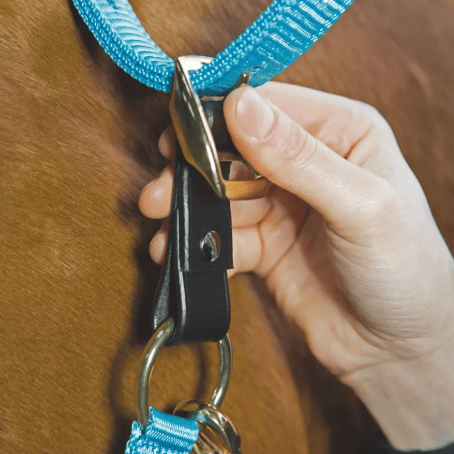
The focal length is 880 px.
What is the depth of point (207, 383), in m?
0.367
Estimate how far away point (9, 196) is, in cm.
30.2
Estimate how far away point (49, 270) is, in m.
0.312
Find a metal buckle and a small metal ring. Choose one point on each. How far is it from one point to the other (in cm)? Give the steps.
Metal buckle: pixel (205, 138), depth ~ 29.1 cm
Small metal ring: pixel (152, 356), depth ~ 30.5 cm
Offset in the image plane ~ 7.7 cm
Depth offset = 30.5 - 29.1 = 1.4 cm
Distance = sqrt(offset in the image plane**2 + depth offset**2) = sqrt(7.7**2 + 1.4**2) = 7.8 cm
